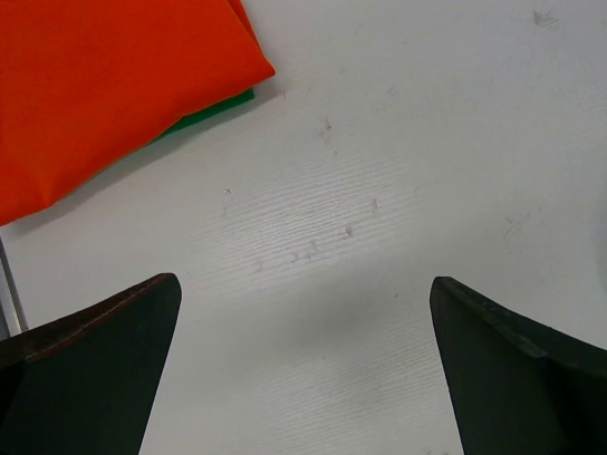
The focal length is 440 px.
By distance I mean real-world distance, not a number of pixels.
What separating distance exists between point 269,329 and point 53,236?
0.196 metres

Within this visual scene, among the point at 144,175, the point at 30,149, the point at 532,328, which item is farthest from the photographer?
the point at 144,175

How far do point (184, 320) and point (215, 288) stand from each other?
0.036 m

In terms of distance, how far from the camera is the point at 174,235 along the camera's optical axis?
0.357m

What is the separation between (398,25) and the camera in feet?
1.153

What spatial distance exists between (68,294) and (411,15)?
1.187ft

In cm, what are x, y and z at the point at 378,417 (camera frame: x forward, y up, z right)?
(33.4, -14.8, 5.9)

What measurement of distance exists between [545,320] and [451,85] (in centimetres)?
19.9

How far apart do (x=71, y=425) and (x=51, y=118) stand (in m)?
0.288

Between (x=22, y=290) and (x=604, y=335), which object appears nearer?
(x=604, y=335)

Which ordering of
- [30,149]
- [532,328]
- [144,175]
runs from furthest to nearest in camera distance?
[144,175]
[30,149]
[532,328]

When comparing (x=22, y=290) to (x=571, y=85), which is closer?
(x=571, y=85)

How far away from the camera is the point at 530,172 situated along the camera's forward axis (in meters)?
0.335

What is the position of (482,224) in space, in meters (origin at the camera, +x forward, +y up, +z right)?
(0.336, 0.002, 0.140)

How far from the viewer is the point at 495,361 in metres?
0.094

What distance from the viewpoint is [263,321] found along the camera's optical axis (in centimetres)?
34.6

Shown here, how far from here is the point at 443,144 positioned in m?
0.342

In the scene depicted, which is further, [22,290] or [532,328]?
[22,290]

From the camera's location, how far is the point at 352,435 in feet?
1.099

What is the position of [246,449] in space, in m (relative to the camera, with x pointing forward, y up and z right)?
(0.342, -0.176, -0.045)

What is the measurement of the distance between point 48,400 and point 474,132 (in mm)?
335

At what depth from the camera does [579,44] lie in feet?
1.108

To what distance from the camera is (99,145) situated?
0.317 m
